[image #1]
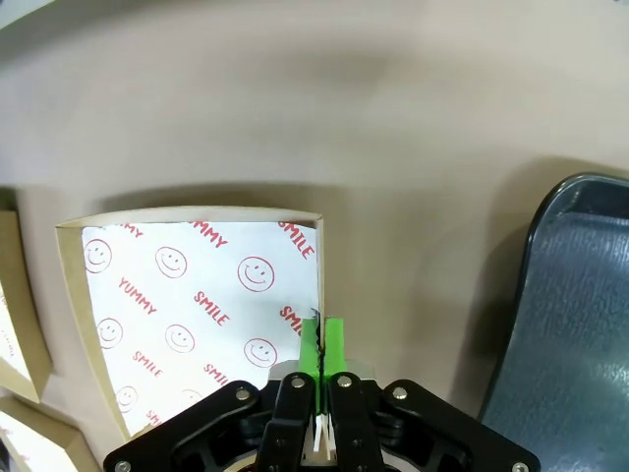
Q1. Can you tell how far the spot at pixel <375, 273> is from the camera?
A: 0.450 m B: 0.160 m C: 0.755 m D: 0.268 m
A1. B

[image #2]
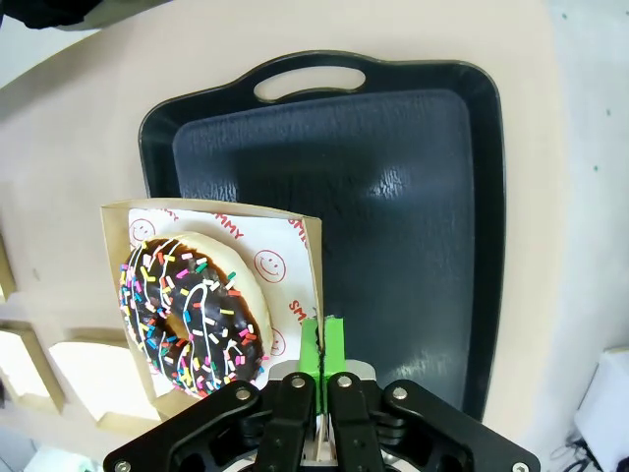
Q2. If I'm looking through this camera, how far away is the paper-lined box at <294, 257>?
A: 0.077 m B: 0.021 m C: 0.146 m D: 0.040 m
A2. C

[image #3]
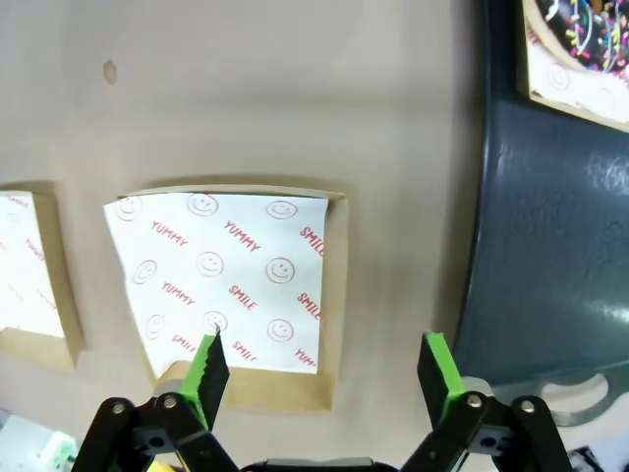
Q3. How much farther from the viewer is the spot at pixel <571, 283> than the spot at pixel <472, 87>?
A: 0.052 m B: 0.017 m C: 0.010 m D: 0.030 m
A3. D

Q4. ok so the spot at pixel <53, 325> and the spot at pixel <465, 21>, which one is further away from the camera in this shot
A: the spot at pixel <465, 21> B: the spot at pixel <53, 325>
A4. B

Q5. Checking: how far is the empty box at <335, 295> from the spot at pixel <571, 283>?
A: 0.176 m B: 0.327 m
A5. A

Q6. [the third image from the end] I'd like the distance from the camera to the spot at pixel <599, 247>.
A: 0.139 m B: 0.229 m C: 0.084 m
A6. A

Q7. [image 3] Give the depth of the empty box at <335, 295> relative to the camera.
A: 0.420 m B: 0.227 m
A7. B

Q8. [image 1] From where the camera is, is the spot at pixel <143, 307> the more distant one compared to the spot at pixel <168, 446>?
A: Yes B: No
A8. A

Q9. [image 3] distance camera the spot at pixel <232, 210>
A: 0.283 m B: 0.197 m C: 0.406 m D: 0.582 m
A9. B

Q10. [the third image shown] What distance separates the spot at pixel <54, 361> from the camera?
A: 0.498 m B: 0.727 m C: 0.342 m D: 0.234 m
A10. D

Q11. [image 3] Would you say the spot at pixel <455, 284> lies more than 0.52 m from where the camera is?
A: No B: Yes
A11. A

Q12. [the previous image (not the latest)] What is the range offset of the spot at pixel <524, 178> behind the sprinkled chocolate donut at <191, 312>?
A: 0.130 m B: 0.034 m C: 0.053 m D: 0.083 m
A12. A

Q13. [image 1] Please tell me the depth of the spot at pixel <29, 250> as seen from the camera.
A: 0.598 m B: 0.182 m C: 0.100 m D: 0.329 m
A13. B

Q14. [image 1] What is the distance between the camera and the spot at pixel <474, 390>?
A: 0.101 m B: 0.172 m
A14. B

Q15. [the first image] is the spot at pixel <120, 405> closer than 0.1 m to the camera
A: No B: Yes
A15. A

